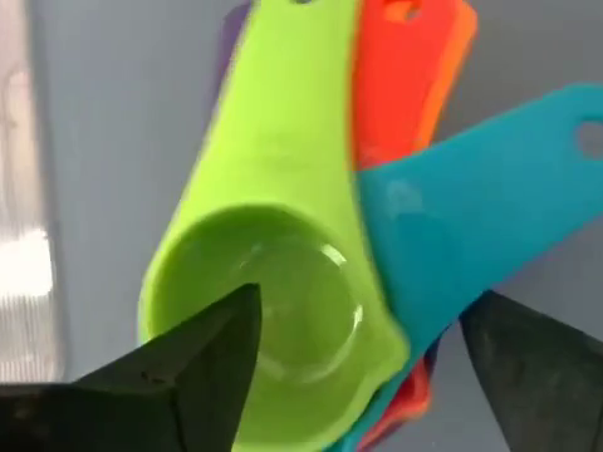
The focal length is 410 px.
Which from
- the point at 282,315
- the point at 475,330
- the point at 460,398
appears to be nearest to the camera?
the point at 475,330

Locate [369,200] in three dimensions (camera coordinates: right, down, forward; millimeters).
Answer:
(18, -7, 104)

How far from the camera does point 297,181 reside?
0.350 ft

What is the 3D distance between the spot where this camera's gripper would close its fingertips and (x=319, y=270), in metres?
0.017

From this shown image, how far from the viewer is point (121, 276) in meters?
0.201

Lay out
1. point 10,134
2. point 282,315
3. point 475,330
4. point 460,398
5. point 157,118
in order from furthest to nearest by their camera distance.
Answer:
point 10,134, point 157,118, point 460,398, point 282,315, point 475,330

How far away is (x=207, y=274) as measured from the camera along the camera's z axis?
12.4 cm

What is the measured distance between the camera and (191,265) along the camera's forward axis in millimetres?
120

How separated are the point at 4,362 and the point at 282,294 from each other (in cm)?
18.7

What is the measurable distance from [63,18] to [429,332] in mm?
228

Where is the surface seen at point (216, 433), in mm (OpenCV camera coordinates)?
(-16, 39, 77)

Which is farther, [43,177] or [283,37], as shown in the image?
[43,177]

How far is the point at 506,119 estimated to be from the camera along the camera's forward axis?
0.338 ft

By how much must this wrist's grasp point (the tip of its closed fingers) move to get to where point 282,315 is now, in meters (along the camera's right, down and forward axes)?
(-0.022, 0.007, 0.014)

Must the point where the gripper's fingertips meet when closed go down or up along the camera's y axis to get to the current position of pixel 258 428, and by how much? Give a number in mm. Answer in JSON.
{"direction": "down", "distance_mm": 35}

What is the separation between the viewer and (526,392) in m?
0.074

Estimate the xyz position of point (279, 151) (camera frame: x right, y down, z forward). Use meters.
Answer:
(-0.006, -0.020, 0.108)

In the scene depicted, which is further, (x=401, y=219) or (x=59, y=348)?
(x=59, y=348)

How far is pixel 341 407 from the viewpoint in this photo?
110 millimetres

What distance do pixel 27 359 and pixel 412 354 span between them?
0.680ft

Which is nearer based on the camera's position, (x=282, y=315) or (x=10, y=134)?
(x=282, y=315)

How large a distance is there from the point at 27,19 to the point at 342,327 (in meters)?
0.226

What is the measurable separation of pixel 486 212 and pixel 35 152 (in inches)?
8.57

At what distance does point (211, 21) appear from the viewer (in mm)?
187

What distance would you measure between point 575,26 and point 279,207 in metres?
0.132

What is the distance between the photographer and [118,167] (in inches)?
7.92

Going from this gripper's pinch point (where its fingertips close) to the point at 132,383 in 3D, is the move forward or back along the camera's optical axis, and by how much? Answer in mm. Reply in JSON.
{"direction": "back", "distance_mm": 50}
